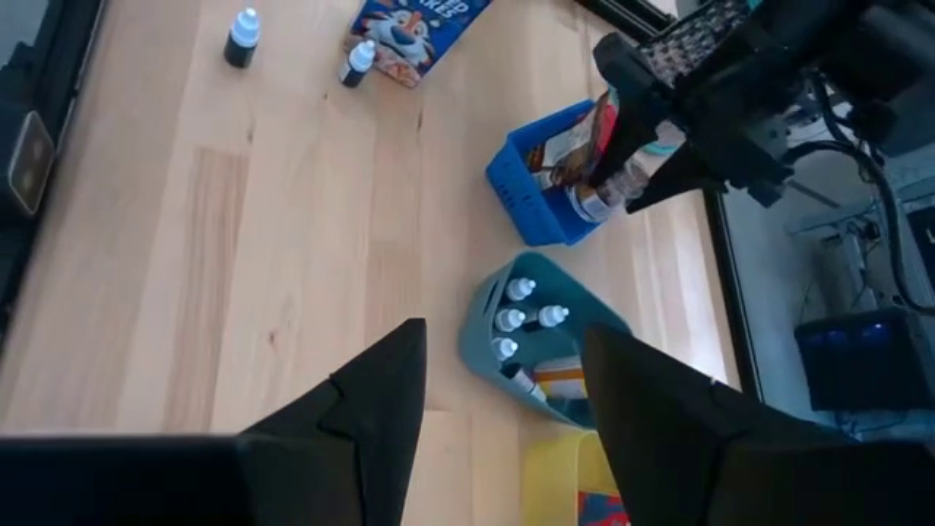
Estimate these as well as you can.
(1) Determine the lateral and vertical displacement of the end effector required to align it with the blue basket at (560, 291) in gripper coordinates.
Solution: 7.3 centimetres right, 11.6 centimetres down.
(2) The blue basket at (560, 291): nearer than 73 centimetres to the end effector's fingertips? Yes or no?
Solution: Yes.
